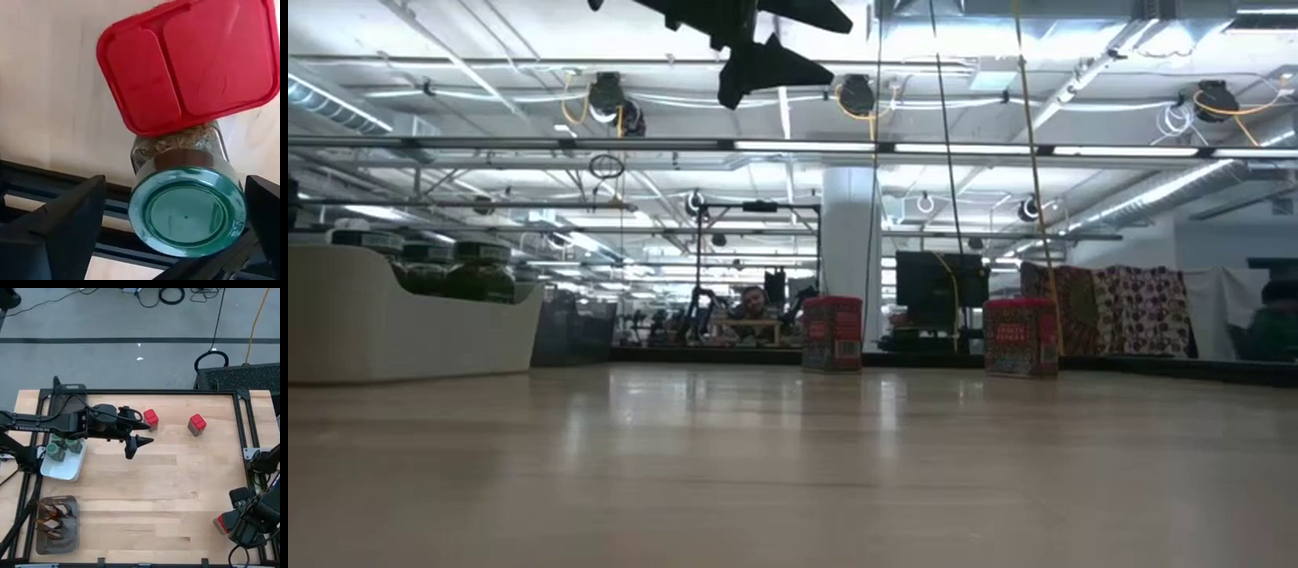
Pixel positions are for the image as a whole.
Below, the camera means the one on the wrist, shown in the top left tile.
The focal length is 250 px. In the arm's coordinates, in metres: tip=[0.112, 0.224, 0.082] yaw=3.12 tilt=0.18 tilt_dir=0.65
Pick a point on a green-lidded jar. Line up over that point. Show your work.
Green-lidded jar: at (189, 210)
Where the gripper would land: (175, 183)
Offset right in the image ≈ 0.006 m
Offset up in the image ≈ 0.003 m
Image right, in the arm's axes = (cos(yaw), sin(yaw)) = (cos(3.12), sin(3.12)) = (-1.000, 0.022)
Image up, in the arm's axes = (-sin(yaw), cos(yaw)) = (-0.022, -1.000)
Move = offset right × image right + offset up × image up = 0.006 × (-1.000, 0.022) + 0.003 × (-0.022, -1.000) = (-0.006, -0.003) m
Goal = tip + move = (0.112, 0.224) + (-0.006, -0.003) = (0.106, 0.221) m
Length of the move = √((-0.006)² + (-0.003)²) = 0.007 m
Lined up already (within 0.02 m)? 0.007 < 0.02, so yes
